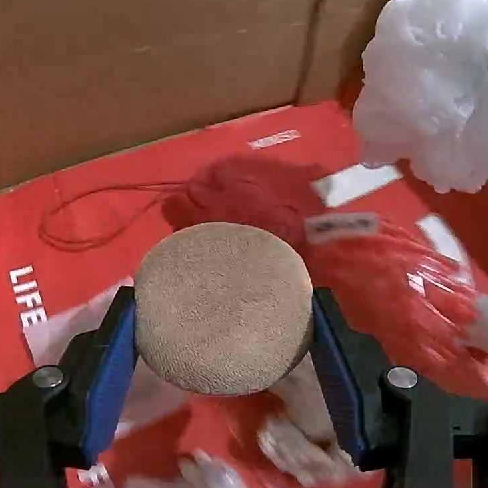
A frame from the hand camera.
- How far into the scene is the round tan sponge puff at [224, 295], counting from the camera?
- 0.111 metres
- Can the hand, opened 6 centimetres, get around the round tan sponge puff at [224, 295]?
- yes
